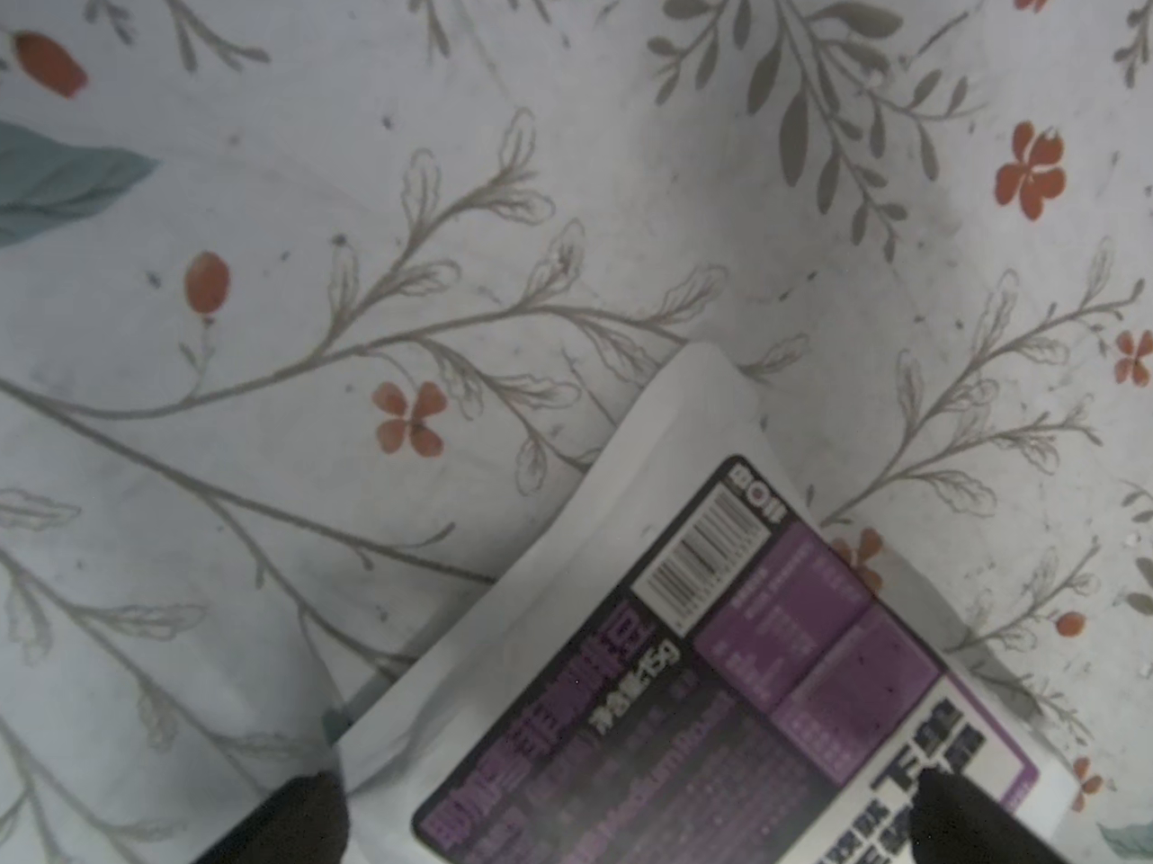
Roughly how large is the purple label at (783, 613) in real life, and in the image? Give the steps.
Actual size ≈ 2.6 cm
Endpoints: (725, 676), (837, 557)
Size in pixels = √((837 − 725)² + (676 − 557)²) = 163 px
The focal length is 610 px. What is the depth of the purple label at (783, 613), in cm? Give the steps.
Depth = focal length × actual size / size in pixels = 610 × 2.6 / 163 = 9.7 cm
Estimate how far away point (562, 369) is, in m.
0.10
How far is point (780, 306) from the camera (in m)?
0.11
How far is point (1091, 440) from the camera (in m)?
0.13
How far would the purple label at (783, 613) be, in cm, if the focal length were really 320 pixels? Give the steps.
Depth = focal length × actual size / size in pixels = 320 × 2.6 / 163 = 5.1 cm
